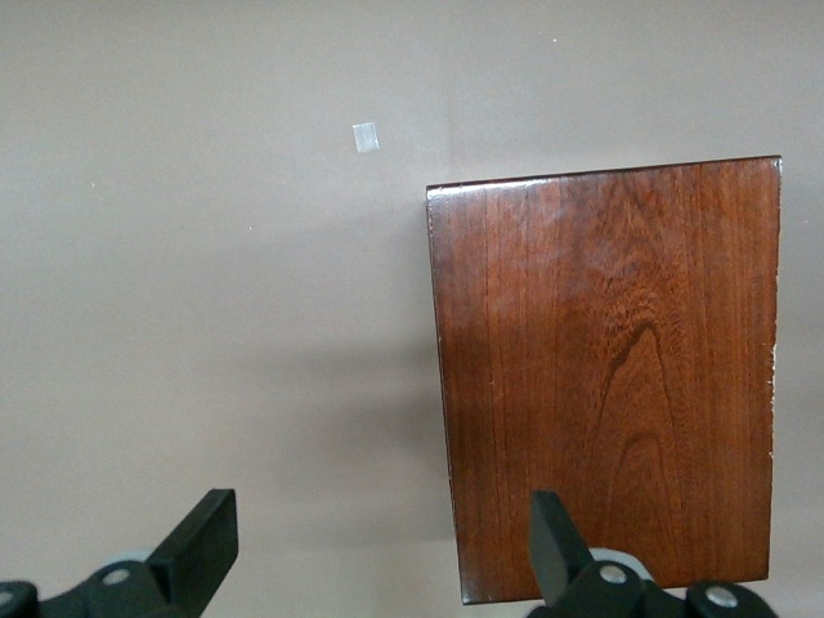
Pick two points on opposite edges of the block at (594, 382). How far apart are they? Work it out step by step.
Physical size ≈ 25.4 cm
Edge pixels: (443, 395), (773, 367)
Apparent size = √((773 - 443)² + (395 - 367)²) = 331 px
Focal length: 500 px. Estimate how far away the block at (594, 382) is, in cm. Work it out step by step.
Depth = focal length · physical size / apparent size = 500 · 25.4 / 331 = 38.4 cm
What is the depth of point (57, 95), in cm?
54.6
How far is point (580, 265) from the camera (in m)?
0.366
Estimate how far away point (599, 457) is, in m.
0.391
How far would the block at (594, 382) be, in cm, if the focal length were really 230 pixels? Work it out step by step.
Depth = focal length · physical size / apparent size = 230 · 25.4 / 331 = 17.6 cm
